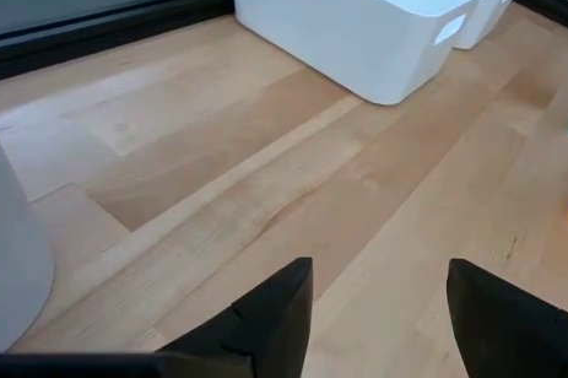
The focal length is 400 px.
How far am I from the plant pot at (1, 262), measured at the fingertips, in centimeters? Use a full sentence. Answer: From the fingertips, the distance to the plant pot comes to 12.8 cm.
